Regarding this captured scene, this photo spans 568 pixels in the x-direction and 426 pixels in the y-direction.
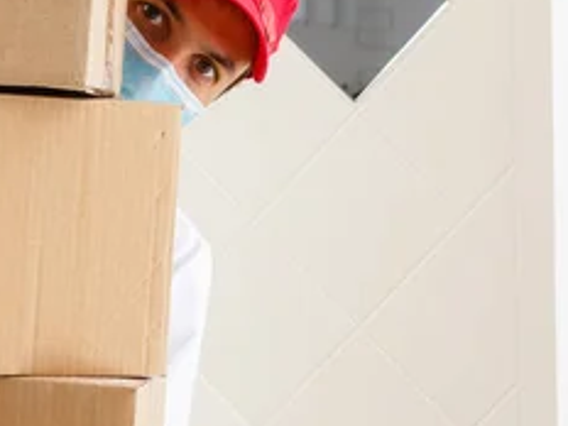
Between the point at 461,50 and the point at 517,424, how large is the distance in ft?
1.71

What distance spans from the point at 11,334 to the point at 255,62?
406 mm

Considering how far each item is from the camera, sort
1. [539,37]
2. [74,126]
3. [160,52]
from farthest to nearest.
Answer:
[539,37], [160,52], [74,126]

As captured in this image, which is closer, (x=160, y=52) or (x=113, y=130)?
(x=113, y=130)

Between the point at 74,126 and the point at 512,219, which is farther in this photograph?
the point at 512,219

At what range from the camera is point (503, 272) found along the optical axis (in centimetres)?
232

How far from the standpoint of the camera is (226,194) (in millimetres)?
2425

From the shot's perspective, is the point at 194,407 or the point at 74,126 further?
the point at 194,407

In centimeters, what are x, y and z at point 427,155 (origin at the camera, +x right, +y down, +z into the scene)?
(20, -8, 235)

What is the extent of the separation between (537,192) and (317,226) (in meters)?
0.31

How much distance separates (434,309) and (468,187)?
175mm

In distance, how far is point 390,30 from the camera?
7.81 feet

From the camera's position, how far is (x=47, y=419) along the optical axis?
1146 mm

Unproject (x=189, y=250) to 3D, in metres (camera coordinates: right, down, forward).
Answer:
(-0.09, 0.03, 1.55)

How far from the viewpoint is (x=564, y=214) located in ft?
7.09

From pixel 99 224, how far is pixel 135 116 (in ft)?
0.25

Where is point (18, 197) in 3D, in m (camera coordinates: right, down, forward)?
(-0.18, -0.01, 1.12)

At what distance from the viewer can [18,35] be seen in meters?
1.09

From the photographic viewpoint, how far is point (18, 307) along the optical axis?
1120 millimetres

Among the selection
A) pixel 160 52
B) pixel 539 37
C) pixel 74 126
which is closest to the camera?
pixel 74 126

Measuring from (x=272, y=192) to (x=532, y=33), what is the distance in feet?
1.40

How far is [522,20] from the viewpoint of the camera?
2309 millimetres

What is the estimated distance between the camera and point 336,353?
7.80ft
